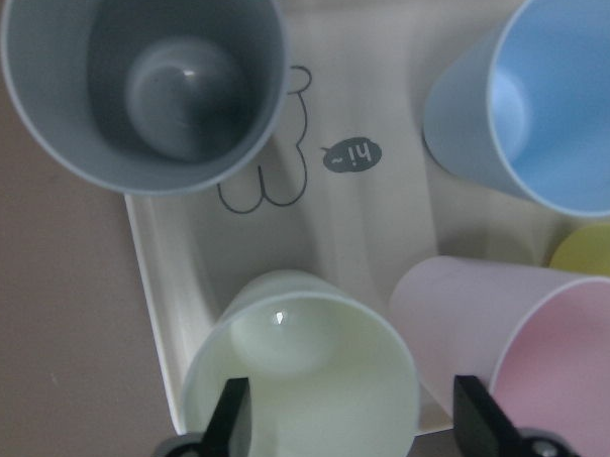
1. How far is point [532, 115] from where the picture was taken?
Around 24.0 centimetres.
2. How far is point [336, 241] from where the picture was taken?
Around 23.7 centimetres.
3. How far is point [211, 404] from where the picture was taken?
Around 19.0 centimetres.
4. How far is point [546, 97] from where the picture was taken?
Around 23.0 centimetres.
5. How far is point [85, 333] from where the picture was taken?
Around 23.1 centimetres.
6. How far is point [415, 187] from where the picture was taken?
Around 23.9 centimetres.
